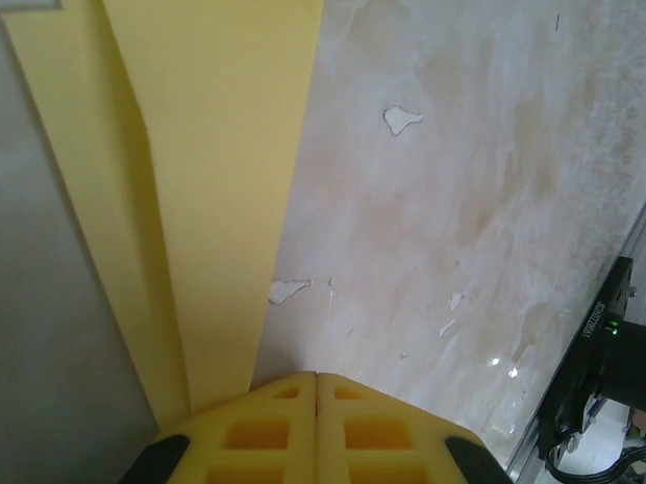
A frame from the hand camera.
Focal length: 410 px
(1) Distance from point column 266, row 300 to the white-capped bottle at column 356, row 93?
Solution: I can't answer that: there isn't a white-capped bottle in the photo.
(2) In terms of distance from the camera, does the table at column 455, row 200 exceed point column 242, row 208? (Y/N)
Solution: Y
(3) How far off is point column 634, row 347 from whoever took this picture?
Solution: The camera sees point column 634, row 347 at a depth of 30.0 centimeters.
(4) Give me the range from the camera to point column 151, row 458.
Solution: Point column 151, row 458 appears at a camera distance of 5.7 centimeters.
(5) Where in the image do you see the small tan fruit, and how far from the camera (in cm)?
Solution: This image doesn't seem to have a small tan fruit in it.
